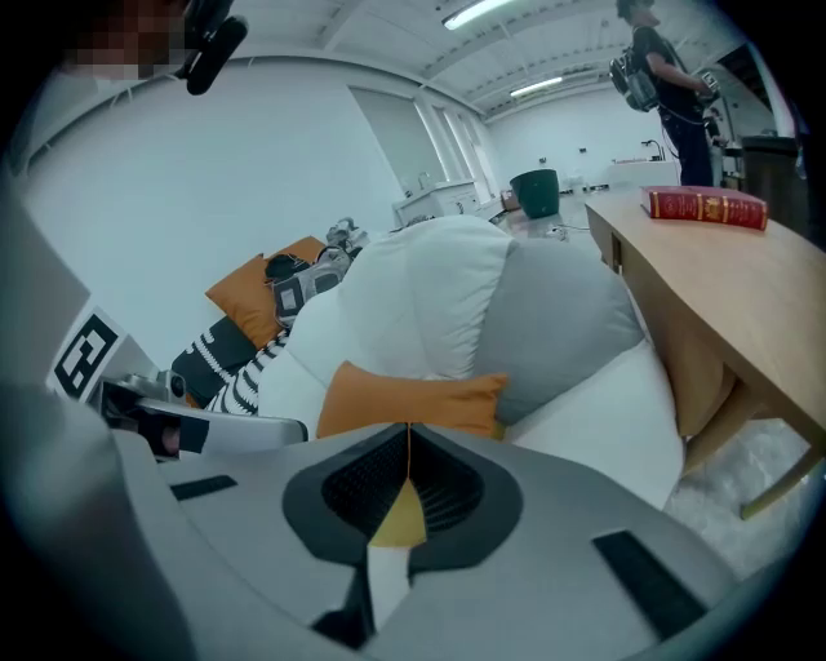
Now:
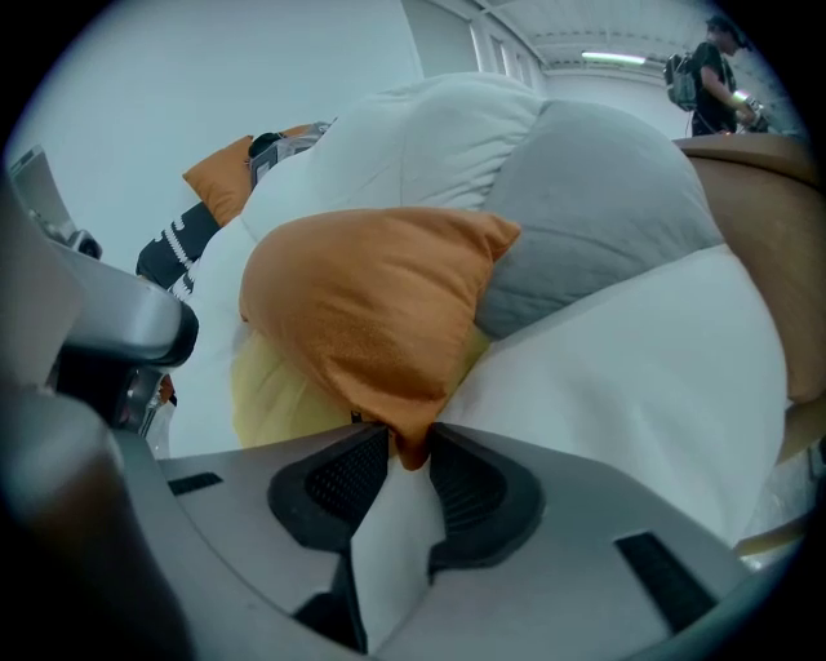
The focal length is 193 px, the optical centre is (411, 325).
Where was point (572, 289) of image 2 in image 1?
[546, 396]
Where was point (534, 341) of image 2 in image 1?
[529, 433]
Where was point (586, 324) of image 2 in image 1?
[553, 421]
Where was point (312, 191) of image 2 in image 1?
[349, 331]
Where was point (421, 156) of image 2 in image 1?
[430, 305]
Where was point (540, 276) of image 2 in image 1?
[526, 392]
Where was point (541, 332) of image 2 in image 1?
[532, 426]
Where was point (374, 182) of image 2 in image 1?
[398, 323]
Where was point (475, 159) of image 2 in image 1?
[470, 307]
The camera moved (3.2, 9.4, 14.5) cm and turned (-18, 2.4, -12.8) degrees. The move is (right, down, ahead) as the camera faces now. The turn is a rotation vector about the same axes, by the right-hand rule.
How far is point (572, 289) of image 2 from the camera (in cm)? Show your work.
In image 1: (546, 396)
Lens distortion: too large to triangulate
Estimated depth ≈ 13.6 cm
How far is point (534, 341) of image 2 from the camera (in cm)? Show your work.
In image 1: (529, 433)
Lens distortion: too large to triangulate
Estimated depth ≈ 13.7 cm
